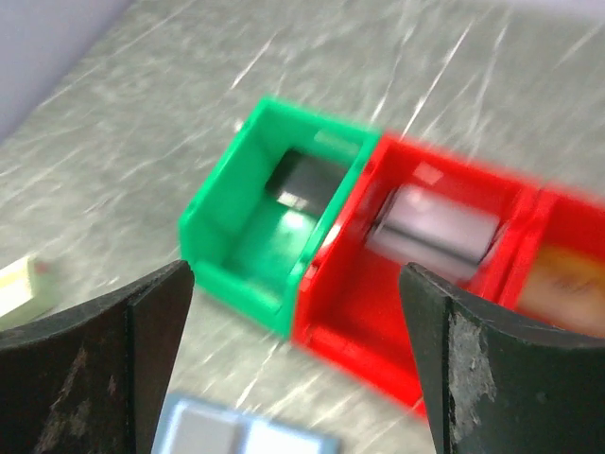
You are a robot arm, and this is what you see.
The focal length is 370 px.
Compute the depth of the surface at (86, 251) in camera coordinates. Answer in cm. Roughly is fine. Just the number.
42

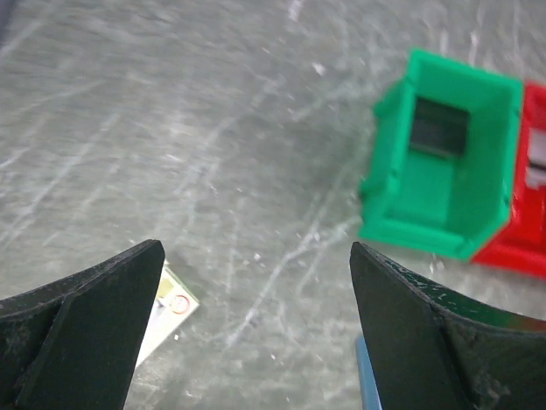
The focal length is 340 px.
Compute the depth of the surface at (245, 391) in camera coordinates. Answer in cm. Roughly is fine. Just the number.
34

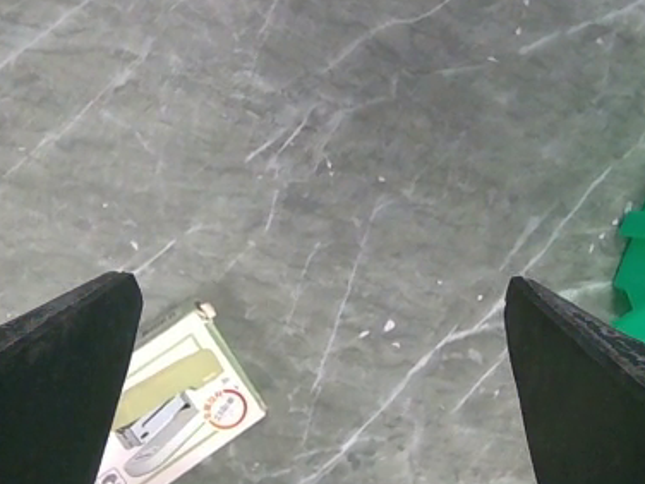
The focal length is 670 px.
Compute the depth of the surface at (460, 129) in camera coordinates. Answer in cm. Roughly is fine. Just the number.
33

